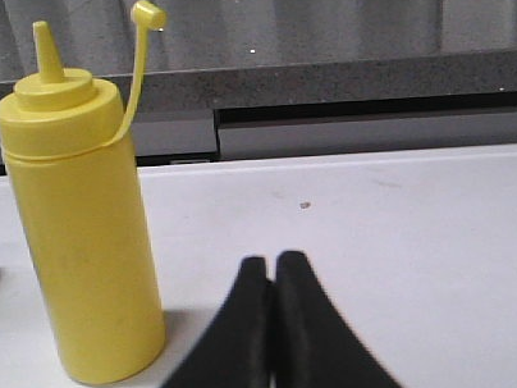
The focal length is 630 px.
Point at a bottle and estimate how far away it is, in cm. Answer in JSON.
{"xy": [64, 135], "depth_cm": 29.8}
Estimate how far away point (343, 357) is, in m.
0.08
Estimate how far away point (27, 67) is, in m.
0.62
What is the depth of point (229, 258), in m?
0.47
